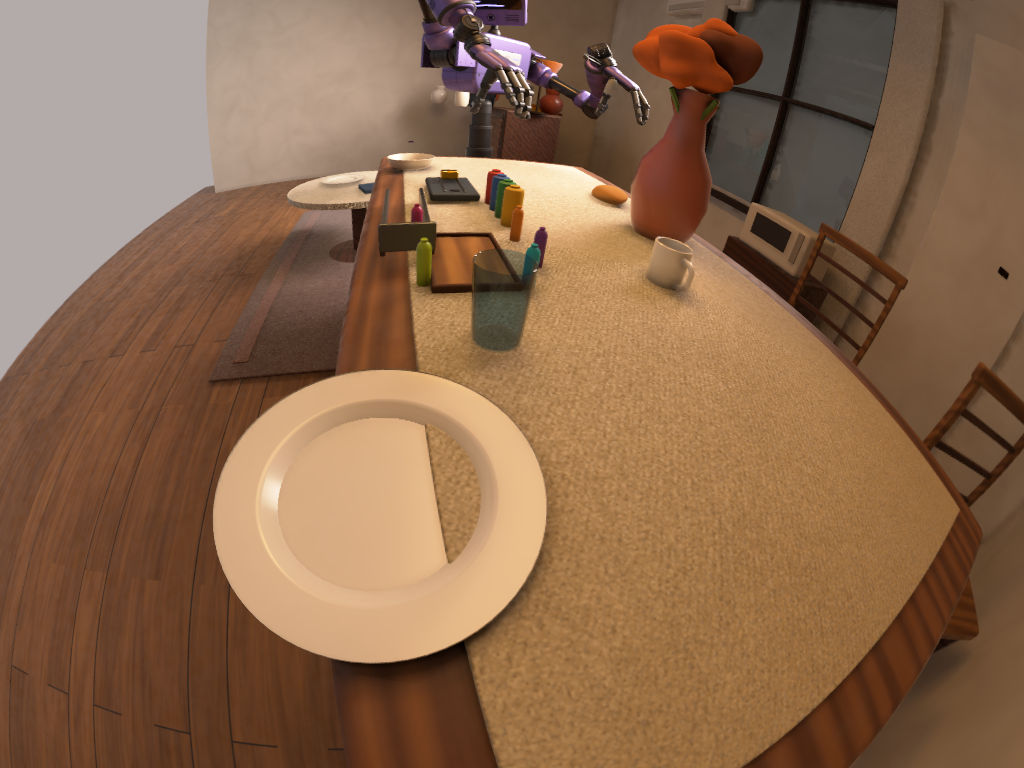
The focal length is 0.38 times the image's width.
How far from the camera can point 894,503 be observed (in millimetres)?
328

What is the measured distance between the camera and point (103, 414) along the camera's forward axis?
104.7cm

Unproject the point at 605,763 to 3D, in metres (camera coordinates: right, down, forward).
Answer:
(0.059, 0.238, 0.155)

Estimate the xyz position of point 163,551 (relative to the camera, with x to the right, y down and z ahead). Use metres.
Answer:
(-1.069, 0.514, 0.768)

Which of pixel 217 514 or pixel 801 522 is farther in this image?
pixel 801 522

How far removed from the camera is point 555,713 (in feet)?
0.600

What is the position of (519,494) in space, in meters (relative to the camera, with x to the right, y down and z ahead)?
(0.006, 0.088, 0.300)

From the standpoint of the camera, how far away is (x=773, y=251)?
5.639 feet

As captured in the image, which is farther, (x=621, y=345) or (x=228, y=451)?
(x=228, y=451)

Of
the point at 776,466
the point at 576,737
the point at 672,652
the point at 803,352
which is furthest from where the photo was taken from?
the point at 803,352

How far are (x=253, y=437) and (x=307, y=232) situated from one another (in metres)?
2.864

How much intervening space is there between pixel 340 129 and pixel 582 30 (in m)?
3.405

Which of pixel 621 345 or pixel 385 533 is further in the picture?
pixel 621 345

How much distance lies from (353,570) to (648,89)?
16.243 ft

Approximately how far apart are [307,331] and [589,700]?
180.3 centimetres

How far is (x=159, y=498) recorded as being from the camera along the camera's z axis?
888 mm

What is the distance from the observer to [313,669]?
2.218 feet

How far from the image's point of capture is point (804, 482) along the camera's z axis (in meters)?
0.349

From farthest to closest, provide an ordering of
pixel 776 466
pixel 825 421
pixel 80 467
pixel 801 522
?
1. pixel 80 467
2. pixel 825 421
3. pixel 776 466
4. pixel 801 522

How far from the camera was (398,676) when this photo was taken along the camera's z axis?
19.6 cm

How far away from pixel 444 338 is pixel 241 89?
5.427 metres

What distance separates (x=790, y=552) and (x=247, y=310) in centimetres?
225.8

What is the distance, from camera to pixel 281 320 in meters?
1.664
